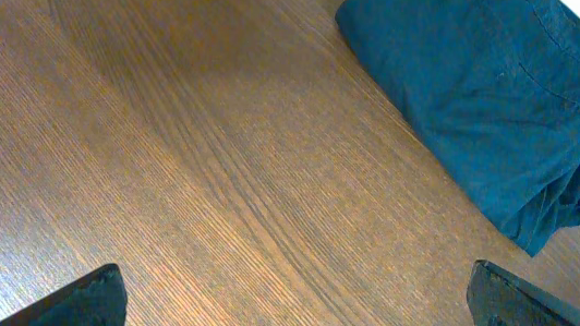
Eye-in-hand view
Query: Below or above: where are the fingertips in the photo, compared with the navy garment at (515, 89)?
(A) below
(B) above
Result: A
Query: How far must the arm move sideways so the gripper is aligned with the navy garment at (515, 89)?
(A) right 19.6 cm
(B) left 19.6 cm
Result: A
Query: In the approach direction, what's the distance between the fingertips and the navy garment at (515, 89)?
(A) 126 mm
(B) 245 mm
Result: B
